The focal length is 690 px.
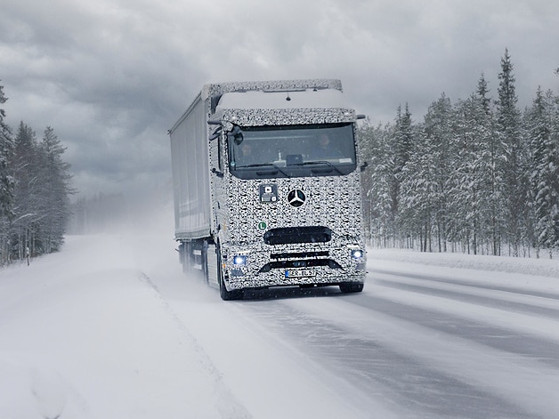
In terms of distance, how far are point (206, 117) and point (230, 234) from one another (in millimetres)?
2743

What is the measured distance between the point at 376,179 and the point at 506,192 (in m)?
22.3

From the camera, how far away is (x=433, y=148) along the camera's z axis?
2670 inches

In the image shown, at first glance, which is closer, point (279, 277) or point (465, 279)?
point (279, 277)

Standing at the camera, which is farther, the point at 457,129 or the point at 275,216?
the point at 457,129

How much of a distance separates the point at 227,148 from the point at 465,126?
2105 inches

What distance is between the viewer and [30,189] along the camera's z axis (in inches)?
2871

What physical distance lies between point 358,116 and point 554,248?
172 feet

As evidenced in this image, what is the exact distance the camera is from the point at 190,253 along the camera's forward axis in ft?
67.3

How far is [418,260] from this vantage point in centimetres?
2990

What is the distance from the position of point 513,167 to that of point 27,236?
50.9 meters

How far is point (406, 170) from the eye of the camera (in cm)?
6930

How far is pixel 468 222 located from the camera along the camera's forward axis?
5898 cm

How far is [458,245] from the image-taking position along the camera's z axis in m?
78.2

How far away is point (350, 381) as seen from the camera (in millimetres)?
6305

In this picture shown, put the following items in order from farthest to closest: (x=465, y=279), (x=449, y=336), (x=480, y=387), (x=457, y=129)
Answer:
(x=457, y=129) → (x=465, y=279) → (x=449, y=336) → (x=480, y=387)

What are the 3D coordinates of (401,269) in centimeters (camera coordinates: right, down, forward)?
(445, 220, 2518)

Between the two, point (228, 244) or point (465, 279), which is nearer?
point (228, 244)

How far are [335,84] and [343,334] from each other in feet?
22.1

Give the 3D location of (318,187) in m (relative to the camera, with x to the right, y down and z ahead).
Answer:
(0.75, -0.43, 13.32)

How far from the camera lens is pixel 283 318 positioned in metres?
11.2

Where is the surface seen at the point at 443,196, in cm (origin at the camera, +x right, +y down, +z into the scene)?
(1567, -127, 6590)

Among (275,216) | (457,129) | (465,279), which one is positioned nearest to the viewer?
(275,216)
